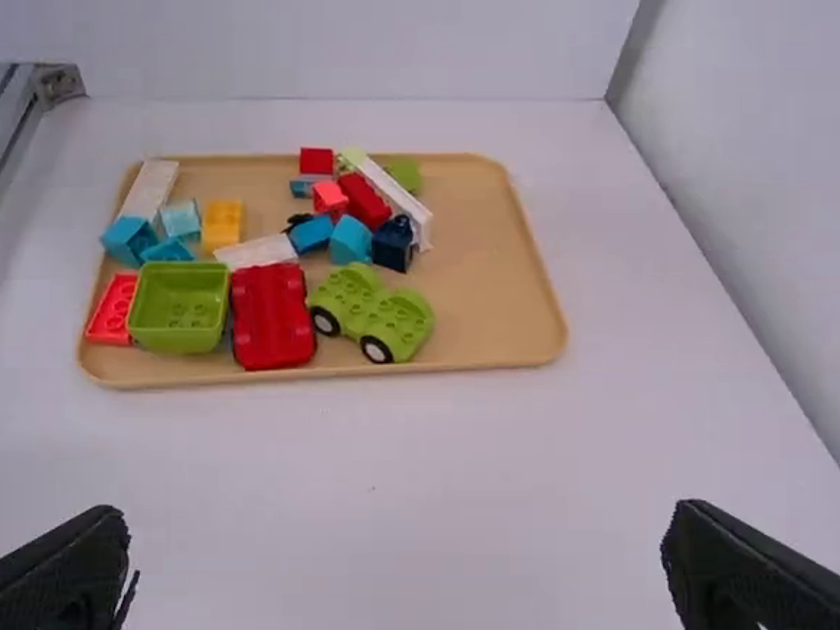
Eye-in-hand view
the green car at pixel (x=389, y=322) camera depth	43.6 centimetres
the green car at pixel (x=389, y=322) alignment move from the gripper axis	Left 0.8 centimetres, down 11.3 centimetres
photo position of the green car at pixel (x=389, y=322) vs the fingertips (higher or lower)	Higher
